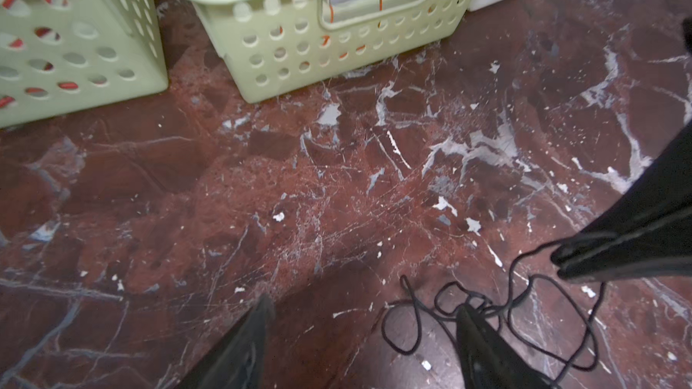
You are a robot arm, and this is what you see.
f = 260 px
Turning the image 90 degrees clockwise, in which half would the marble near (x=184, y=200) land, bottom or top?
Top.
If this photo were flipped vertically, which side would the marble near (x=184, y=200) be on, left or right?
Left.
